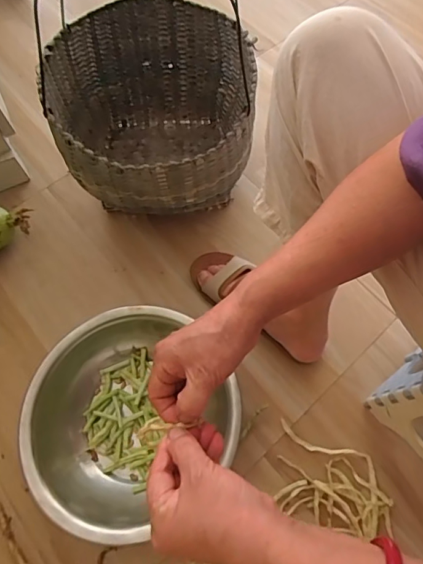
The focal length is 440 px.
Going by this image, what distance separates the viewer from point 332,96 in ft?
1.248

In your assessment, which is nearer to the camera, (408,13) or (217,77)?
(217,77)

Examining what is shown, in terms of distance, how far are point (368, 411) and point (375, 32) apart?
0.519 meters

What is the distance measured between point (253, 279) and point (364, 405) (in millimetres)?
390

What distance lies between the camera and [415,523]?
0.601 m

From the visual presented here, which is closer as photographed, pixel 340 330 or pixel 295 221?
pixel 295 221

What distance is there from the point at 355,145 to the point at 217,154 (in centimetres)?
23.2

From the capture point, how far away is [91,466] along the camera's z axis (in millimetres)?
649

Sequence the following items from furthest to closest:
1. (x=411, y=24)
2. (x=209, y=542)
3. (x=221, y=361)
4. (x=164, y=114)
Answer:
1. (x=411, y=24)
2. (x=164, y=114)
3. (x=221, y=361)
4. (x=209, y=542)

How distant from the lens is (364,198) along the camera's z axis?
1.152 feet

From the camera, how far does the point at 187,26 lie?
725 millimetres

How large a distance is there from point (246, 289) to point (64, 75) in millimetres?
524

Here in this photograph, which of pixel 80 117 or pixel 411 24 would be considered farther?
pixel 411 24

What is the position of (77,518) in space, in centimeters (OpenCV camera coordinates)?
(-15.5, 27.4, 56.9)

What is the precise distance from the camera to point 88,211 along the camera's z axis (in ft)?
2.647

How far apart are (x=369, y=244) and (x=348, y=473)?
1.317ft

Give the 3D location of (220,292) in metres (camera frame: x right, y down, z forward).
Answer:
(0.015, 0.013, 0.686)

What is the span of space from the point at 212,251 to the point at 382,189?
0.445 m

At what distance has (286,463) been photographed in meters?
0.646

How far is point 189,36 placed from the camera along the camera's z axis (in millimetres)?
741

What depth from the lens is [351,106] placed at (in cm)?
38.2

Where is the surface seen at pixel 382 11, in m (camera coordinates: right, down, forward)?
(0.428, -0.678, 1.003)

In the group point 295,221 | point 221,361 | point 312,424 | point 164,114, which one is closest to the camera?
point 221,361
